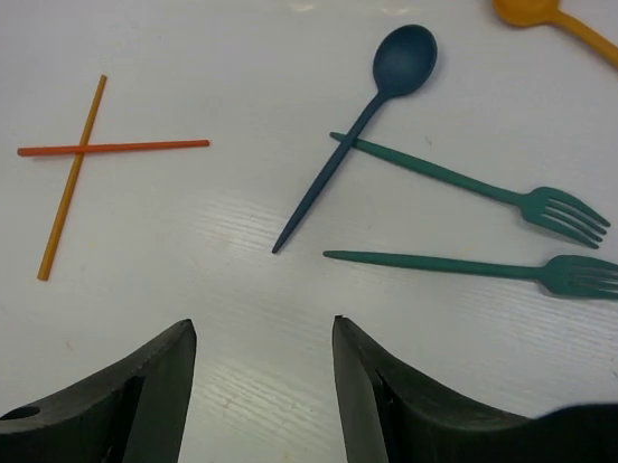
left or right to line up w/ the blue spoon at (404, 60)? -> right
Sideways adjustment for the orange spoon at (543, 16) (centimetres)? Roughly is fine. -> right 17
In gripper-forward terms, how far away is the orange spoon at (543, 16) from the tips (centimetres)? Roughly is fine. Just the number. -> 21
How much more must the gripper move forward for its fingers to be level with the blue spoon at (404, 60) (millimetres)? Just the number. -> 208
